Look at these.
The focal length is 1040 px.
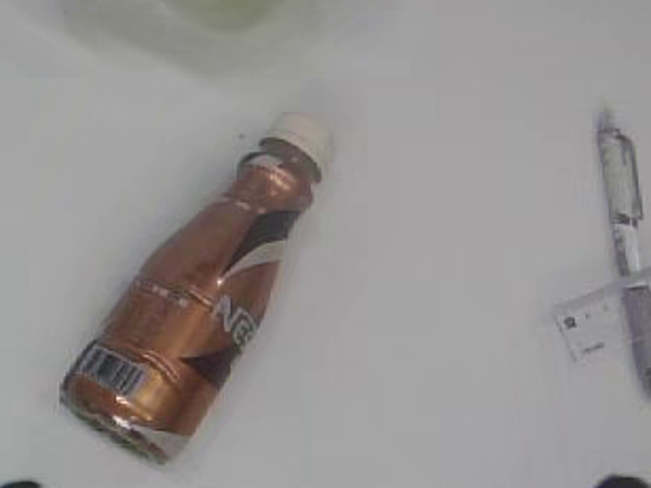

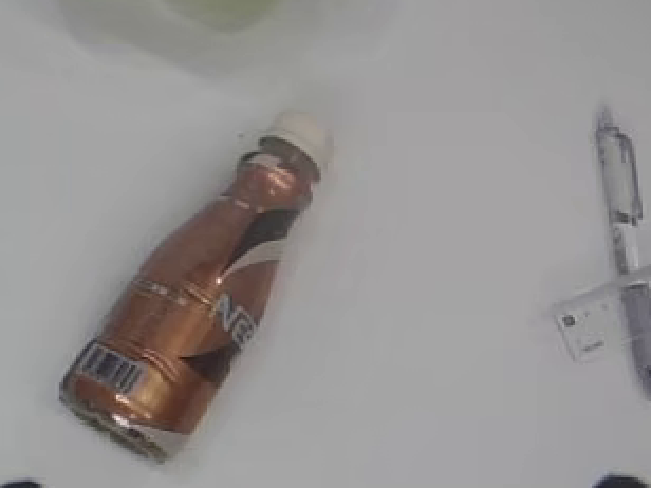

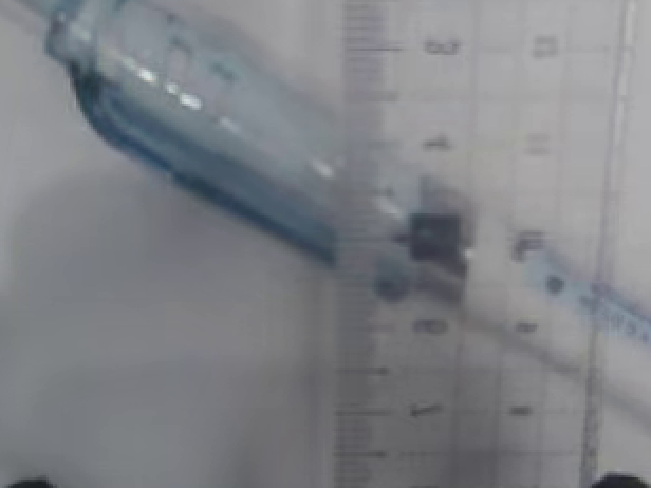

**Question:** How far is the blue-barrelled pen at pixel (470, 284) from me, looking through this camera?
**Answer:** Approximately 11.4 cm

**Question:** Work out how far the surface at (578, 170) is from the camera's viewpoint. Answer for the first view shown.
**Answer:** Approximately 52.8 cm

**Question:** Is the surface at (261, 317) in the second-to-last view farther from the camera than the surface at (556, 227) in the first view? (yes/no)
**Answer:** No

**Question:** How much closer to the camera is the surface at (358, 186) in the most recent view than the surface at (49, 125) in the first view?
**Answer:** 37.9 cm

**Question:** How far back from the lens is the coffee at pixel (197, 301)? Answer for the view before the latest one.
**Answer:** Approximately 42.1 cm

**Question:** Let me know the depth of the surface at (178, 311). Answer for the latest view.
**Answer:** Approximately 12.3 cm

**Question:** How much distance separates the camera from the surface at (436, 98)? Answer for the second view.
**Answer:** Approximately 52.8 cm

